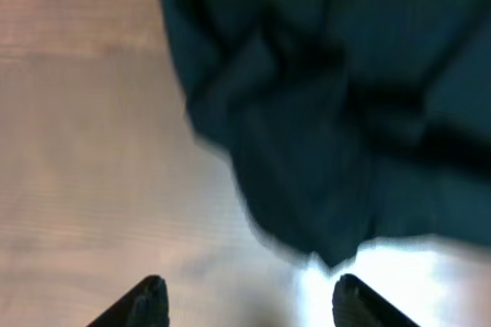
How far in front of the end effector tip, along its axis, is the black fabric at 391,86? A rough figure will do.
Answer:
18 cm
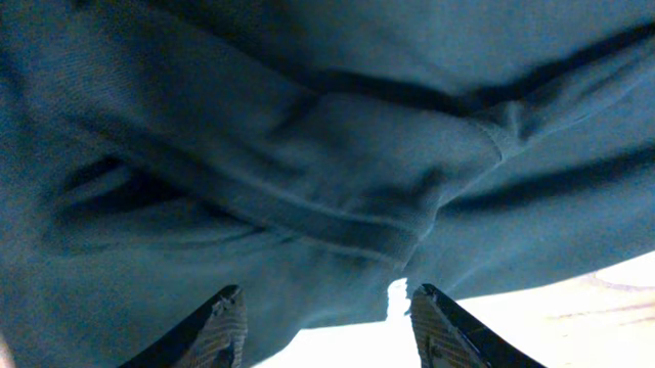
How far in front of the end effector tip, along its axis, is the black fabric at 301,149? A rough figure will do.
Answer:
7 cm
